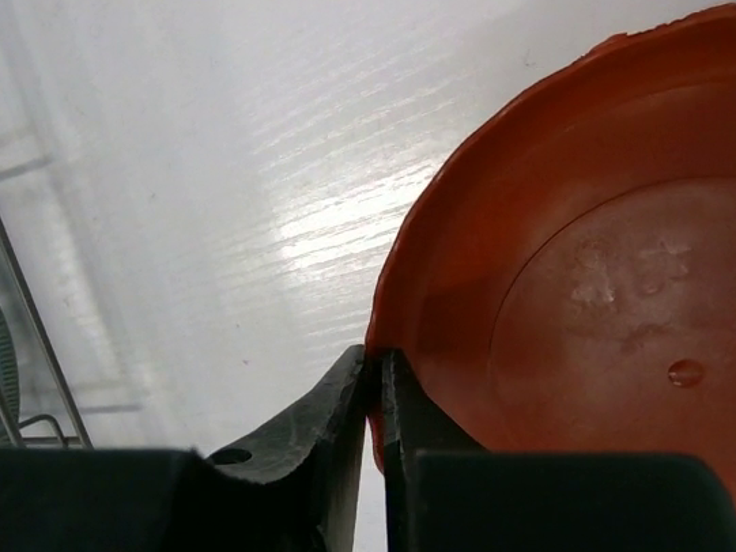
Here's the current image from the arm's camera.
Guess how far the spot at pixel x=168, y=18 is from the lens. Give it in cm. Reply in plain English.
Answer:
Along the camera's viewing axis, the spot at pixel x=168, y=18 is 18.0cm out.
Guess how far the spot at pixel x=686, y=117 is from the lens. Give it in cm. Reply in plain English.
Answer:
Along the camera's viewing axis, the spot at pixel x=686, y=117 is 12.2cm out.
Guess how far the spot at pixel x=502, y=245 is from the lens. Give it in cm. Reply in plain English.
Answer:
Along the camera's viewing axis, the spot at pixel x=502, y=245 is 14.6cm out.
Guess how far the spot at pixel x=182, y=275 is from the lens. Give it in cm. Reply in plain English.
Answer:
Along the camera's viewing axis, the spot at pixel x=182, y=275 is 20.9cm out.
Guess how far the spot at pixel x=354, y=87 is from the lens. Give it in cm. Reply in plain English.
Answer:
Along the camera's viewing axis, the spot at pixel x=354, y=87 is 16.3cm out.
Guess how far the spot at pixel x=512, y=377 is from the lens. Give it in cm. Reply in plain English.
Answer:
Along the camera's viewing axis, the spot at pixel x=512, y=377 is 15.6cm out.
